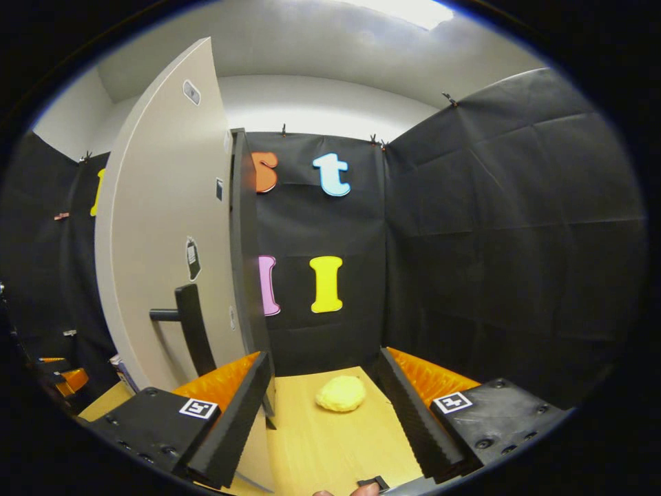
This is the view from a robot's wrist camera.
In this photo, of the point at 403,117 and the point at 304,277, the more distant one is the point at 403,117.
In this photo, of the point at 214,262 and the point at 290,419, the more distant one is the point at 290,419.
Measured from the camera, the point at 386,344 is 39.3 inches away.
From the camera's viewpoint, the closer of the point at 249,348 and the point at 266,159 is the point at 249,348.
